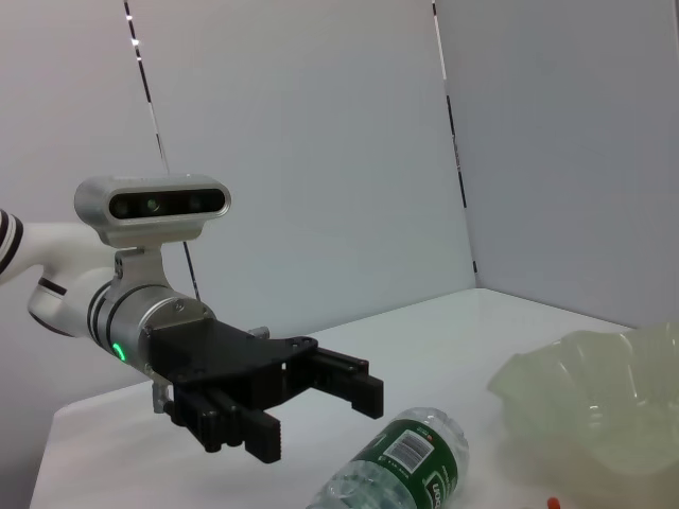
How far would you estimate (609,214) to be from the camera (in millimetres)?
676

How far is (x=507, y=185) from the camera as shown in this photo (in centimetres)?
82.7

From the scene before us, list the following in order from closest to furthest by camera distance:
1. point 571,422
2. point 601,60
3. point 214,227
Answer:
point 571,422 → point 601,60 → point 214,227

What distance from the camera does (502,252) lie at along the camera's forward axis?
885mm

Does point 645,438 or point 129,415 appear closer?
point 645,438

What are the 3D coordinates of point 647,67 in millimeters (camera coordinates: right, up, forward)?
(269, 169, 579)

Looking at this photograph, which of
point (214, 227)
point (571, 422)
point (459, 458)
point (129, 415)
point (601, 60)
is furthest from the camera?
point (214, 227)

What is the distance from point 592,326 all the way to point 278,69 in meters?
0.49

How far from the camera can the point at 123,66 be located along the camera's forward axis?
0.78m

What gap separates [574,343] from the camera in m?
0.53

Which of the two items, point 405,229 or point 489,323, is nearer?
point 489,323

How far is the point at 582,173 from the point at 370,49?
0.34m

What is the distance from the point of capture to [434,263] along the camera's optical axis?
0.94m

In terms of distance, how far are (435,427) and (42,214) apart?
1.881 feet

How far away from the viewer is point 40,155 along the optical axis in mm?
766

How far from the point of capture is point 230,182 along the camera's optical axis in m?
0.84

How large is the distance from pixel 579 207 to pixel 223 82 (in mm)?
457

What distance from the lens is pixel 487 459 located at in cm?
48.1

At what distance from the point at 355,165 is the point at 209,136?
7.87 inches

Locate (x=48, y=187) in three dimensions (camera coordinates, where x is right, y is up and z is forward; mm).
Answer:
(-356, 83, 773)

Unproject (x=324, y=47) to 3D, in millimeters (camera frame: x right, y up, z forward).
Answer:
(-30, 275, 847)

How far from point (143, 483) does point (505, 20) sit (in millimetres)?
616
